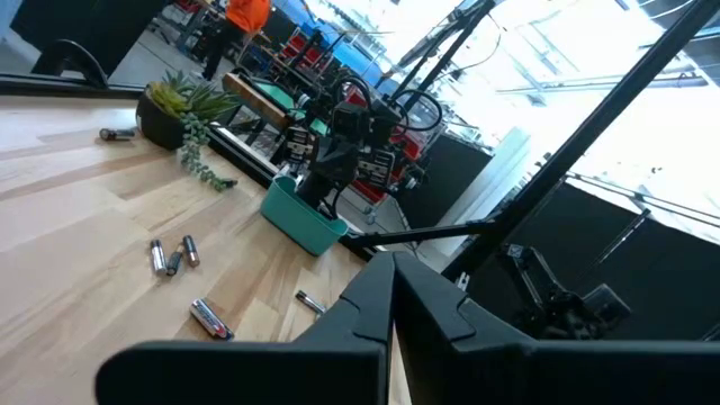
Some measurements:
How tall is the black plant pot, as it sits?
It stands 5.1 cm high.
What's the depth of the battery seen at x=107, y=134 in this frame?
The camera is 48.6 cm from the battery seen at x=107, y=134.
